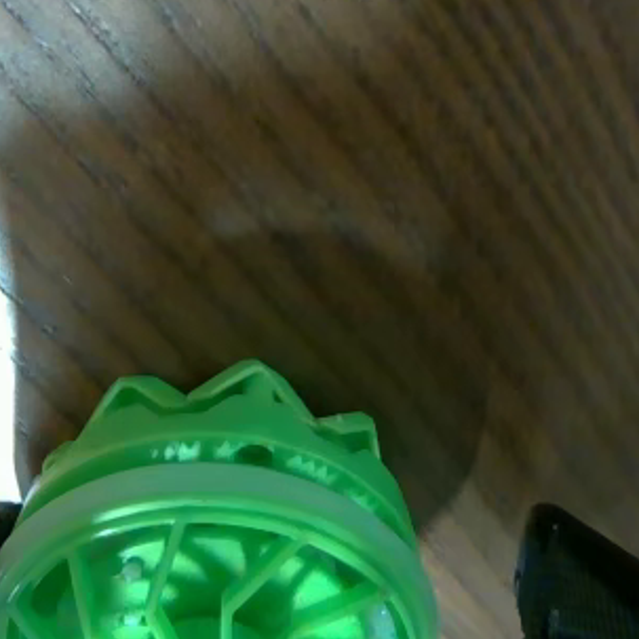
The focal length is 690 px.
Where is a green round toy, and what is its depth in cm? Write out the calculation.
Pixel: (209, 557)
Edges: (20, 518), (408, 518)
Apparent size = 408 - 20 = 388 px
True size ≈ 4.3 cm
Distance from the camera = focal length * true size / apparent size = 690 * 4.3 / 388 = 7.6 cm
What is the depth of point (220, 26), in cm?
6.9
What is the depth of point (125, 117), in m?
0.07
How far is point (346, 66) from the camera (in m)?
0.07
